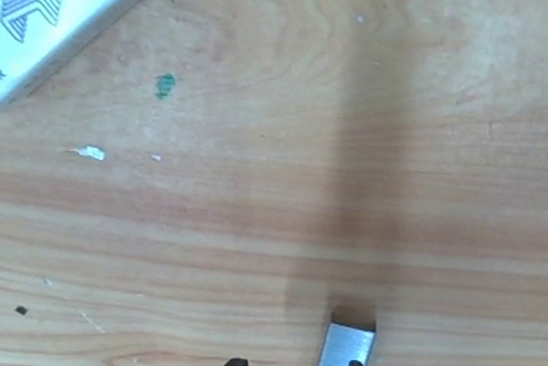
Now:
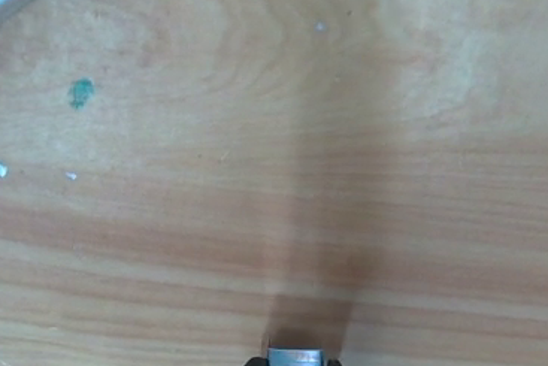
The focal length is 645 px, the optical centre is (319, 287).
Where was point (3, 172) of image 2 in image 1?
[102, 157]
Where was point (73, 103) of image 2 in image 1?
[159, 95]
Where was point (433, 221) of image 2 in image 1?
[466, 187]
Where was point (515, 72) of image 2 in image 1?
[531, 49]
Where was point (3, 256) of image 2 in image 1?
[100, 230]
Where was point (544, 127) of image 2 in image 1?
out of view
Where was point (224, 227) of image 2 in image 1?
[284, 199]
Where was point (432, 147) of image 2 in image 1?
[461, 119]
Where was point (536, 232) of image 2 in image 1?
out of view
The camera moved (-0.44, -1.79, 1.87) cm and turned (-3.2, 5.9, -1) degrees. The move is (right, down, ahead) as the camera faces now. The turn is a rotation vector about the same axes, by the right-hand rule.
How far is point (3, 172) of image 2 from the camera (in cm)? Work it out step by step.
Match in image 1: (102, 157)
Lens distortion: small
With the camera's turn undone = (102, 157) rotated by (3.2, -5.9, 1) degrees = (24, 108)
Parallax in y = 108 - 172 = -64 px
Pixels from centre = 108 - 287 = -179 px
Depth = (focal length · move down - pixels from centre · move ahead) / parallax = (645 · (-1.79) - (-179) · 1.87) / (-64) = (-1154.55 - (-334.73)) / (-64) = -819.82 / (-64) = 12.8 cm
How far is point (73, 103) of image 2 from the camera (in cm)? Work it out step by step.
Match in image 1: (159, 95)
Lens distortion: small
With the camera's turn undone = (159, 95) rotated by (3.2, -5.9, 1) degrees = (86, 45)
Parallax in y = 45 - 103 = -58 px
Pixels from centre = 45 - 287 = -242 px
Depth = (focal length · move down - pixels from centre · move ahead) / parallax = (645 · (-1.79) - (-242) · 1.87) / (-58) = (-1154.55 - (-452.54)) / (-58) = -702.01 / (-58) = 12.1 cm
